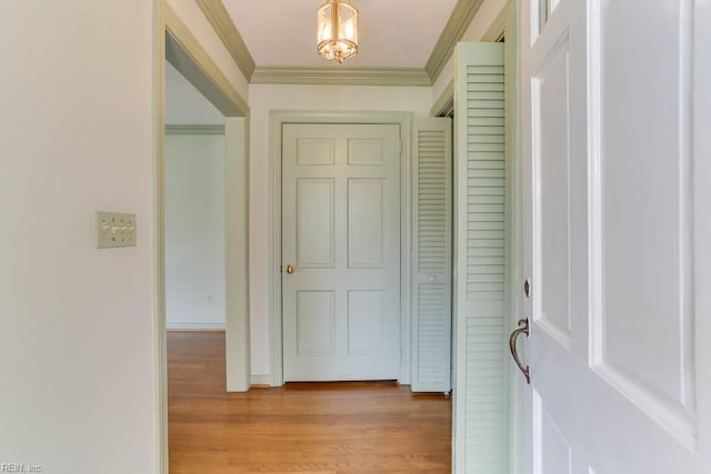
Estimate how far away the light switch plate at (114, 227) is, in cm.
112.2
